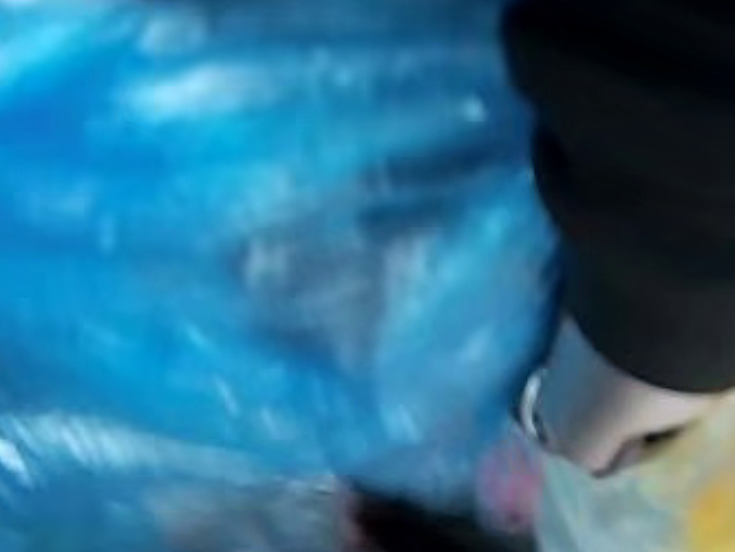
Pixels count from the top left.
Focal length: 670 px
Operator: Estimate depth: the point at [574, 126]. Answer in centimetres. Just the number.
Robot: 6.3
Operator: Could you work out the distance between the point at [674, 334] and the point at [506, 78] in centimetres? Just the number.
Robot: 3.3
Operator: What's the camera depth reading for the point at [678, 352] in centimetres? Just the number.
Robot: 7.1
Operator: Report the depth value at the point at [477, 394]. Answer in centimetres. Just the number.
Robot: 9.7
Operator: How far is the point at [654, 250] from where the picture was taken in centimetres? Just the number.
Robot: 6.4
